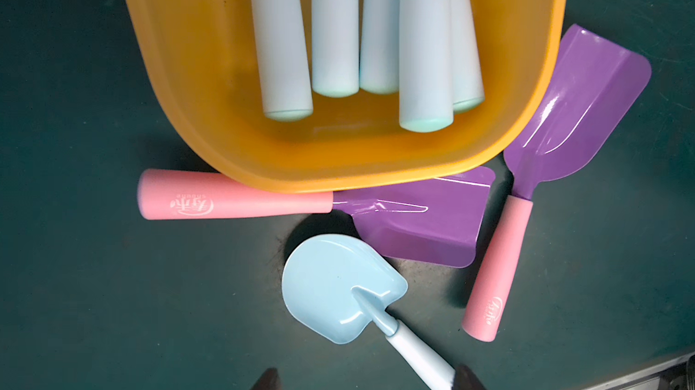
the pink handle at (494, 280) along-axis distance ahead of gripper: 11.4 cm
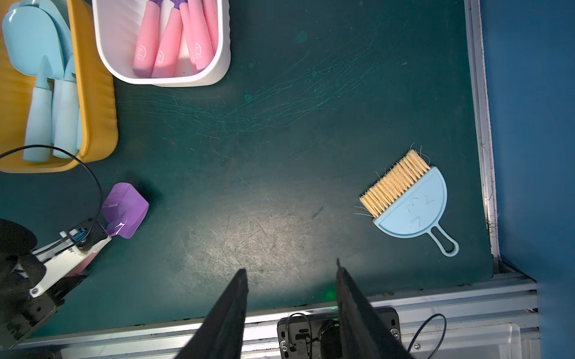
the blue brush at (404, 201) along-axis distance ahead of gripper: 19.9 cm
